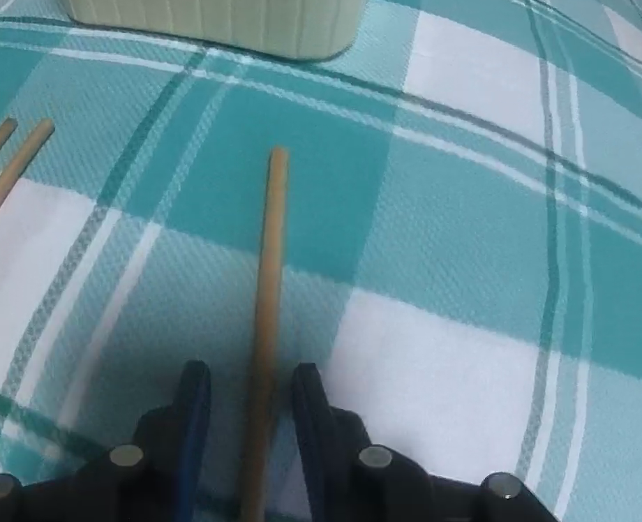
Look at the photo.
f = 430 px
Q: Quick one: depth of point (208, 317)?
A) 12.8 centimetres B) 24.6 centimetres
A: A
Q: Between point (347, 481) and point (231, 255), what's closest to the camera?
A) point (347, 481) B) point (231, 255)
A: A
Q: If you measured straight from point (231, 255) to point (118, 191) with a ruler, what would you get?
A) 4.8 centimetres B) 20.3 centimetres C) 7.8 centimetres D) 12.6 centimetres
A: A
